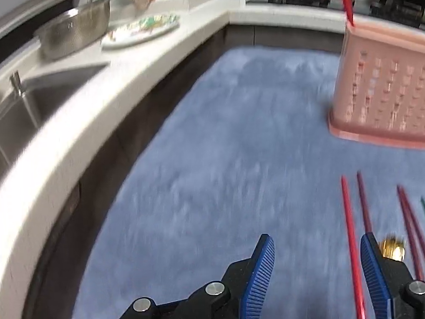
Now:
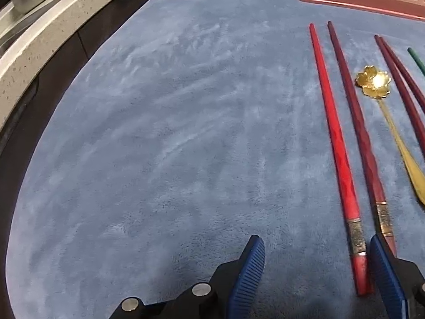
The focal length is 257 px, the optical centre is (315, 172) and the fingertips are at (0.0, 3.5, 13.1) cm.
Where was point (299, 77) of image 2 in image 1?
[333, 245]
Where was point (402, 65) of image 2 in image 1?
[417, 221]
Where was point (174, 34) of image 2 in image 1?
[217, 169]
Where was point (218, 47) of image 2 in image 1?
[262, 199]
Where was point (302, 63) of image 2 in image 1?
[335, 228]
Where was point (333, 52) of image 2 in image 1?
[361, 214]
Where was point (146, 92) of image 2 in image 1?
[203, 246]
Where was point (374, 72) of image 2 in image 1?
[394, 243]
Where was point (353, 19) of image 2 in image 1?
[379, 163]
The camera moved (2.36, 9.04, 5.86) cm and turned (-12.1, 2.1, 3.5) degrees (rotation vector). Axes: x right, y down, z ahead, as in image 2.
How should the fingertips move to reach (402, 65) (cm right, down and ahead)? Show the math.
In image 1: (417, 221)
Lens distortion: too large to triangulate
Depth by eye: about 21.4 cm
Right of the camera: about 8.0 cm
Down from the camera: about -9.9 cm
Offset = (right, down, depth) - fingertips = (8.0, -9.9, 21.4) - (0.0, 3.5, 13.1) = (8.0, -13.4, 8.3) cm
Between the fingers? no
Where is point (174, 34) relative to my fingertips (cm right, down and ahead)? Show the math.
In image 1: (217, 169)
Lens distortion: too large to triangulate
Depth by eye: about 20.9 cm
Right of the camera: about -14.7 cm
Down from the camera: about -14.3 cm
Offset = (right, down, depth) - fingertips = (-14.7, -14.3, 20.9) - (0.0, 3.5, 13.1) = (-14.7, -17.8, 7.8) cm
Between the fingers? no
